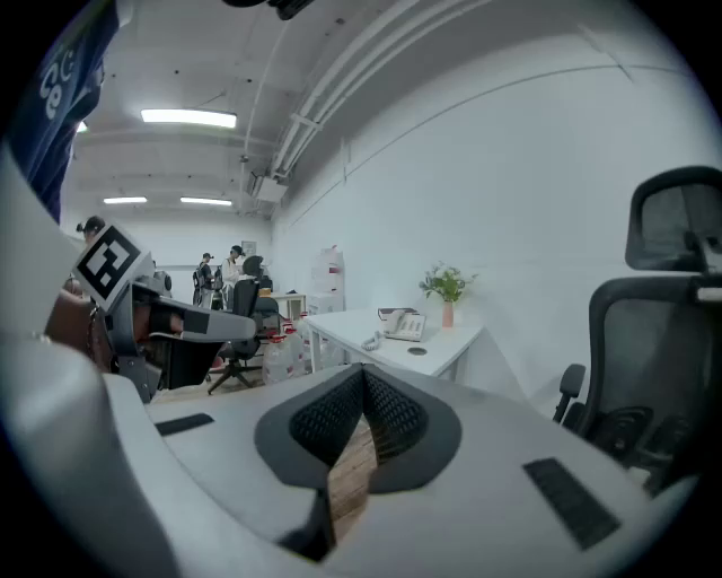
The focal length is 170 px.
pixel <352, 212> distance from the telephone located at <404, 325> ... 1348mm
the telephone located at <404, 325> camera depth ... 720mm
real distance pixel <214, 246> to pixel <509, 212> ... 6504mm
pixel <214, 246>/pixel <258, 374> farther from lens ... Pixel <214, 246>
depth of pixel <266, 224> ... 5421mm
pixel <509, 212> distance from viewpoint ... 626mm
